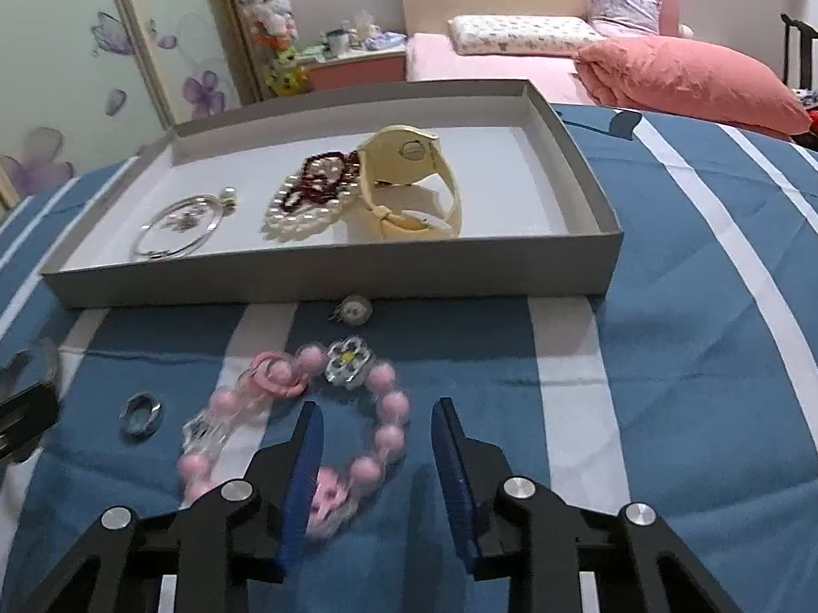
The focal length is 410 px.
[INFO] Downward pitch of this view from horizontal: 48 degrees
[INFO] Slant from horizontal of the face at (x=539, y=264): 89 degrees
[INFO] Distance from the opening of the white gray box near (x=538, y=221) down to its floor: 3.3 centimetres
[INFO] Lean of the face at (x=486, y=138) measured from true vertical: 89 degrees
